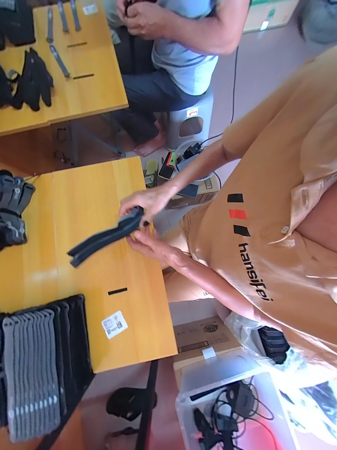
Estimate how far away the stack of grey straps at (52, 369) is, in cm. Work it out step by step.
Endpoints: (52, 302), (52, 444)
Actual size ≈ 32.2 cm
Size in the image = 444 - 302 = 142 px
Focal length ≈ 150 px
Distance = focal length * actual size / size in the image = 150 * 32.2 / 142 = 34.0 cm
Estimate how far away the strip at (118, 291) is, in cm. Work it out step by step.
Endpoints: (108, 293), (127, 289)
Actual size ≈ 5.7 cm
Size in the image = sqrt((127 - 108)^2 + (293 - 289)^2) = 19 px
Distance = focal length * actual size / size in the image = 150 * 5.7 / 19 = 45.0 cm
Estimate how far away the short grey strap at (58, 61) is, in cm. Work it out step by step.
Endpoints: (50, 44), (68, 78)
Actual size ≈ 15.1 cm
Size in the image = sqrt((68 - 50)^2 + (78 - 44)^2) = 38 px
Distance = focal length * actual size / size in the image = 150 * 15.1 / 38 = 59.6 cm
